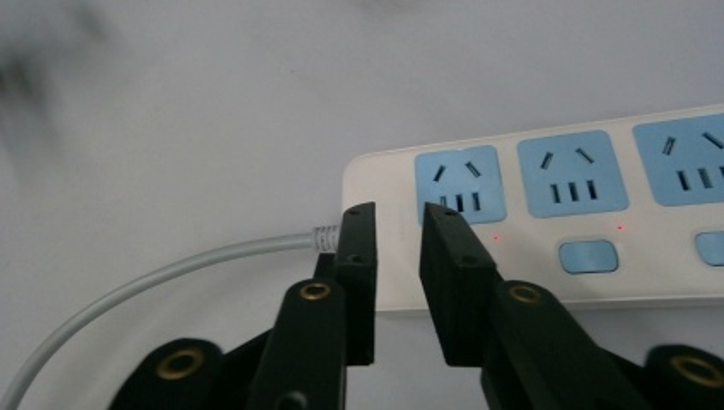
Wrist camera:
(1) Give the depth of the spot at pixel x=23, y=373 relative to the camera.
Solution: Approx. 16.9 cm
(2) Work out how far the power strip at pixel x=554, y=212 is from the spot at pixel x=610, y=234.
Solution: Approx. 1.9 cm
(3) Report the depth value at the power strip at pixel x=554, y=212.
Solution: Approx. 13.7 cm
(4) Can you tell how far the spot at pixel x=395, y=33 is from the camera?
Solution: Approx. 22.8 cm
(5) The spot at pixel x=197, y=38 vs the spot at pixel x=477, y=53, which is nearer the lens?
Solution: The spot at pixel x=477, y=53
(6) Pick the farther one: the spot at pixel x=610, y=234 or the spot at pixel x=449, y=158.
Solution: The spot at pixel x=449, y=158
(7) does the spot at pixel x=123, y=151 sit further than 50 cm away from the lens
(yes/no)
Solution: No
(8) What's the length of the vector from the spot at pixel x=123, y=151 to the spot at pixel x=197, y=38?
Solution: Approx. 10.1 cm
